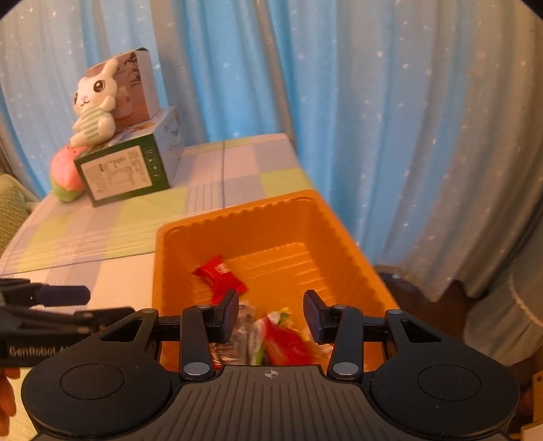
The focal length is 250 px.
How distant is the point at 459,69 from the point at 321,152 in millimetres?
537

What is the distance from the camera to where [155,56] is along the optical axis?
0.535 meters

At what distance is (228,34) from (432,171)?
0.780 meters

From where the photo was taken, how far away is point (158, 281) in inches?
9.63

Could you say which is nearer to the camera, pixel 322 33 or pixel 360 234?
pixel 322 33

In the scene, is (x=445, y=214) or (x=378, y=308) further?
(x=445, y=214)

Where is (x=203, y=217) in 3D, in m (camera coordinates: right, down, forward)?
(-0.084, -0.021, 0.315)

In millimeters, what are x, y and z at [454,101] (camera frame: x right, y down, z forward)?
(548, -397, 531)

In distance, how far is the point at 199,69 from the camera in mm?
587

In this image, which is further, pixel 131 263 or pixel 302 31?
pixel 302 31

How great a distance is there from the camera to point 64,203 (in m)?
0.526

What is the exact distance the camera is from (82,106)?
1.237ft

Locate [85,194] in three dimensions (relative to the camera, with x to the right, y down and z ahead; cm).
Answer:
(-49.2, -10.7, 54.3)

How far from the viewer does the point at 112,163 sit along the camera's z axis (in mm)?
434

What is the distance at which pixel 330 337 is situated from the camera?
0.096 meters

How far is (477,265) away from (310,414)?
1.322 metres

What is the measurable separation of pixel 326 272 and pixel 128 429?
0.923 feet

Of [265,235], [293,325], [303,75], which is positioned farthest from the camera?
[303,75]

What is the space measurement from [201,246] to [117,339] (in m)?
0.260

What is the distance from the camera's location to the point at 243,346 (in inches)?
8.89

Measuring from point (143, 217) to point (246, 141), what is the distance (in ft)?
1.154

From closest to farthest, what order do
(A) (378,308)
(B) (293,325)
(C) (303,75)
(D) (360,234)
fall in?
(A) (378,308)
(B) (293,325)
(C) (303,75)
(D) (360,234)

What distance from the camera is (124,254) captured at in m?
0.370
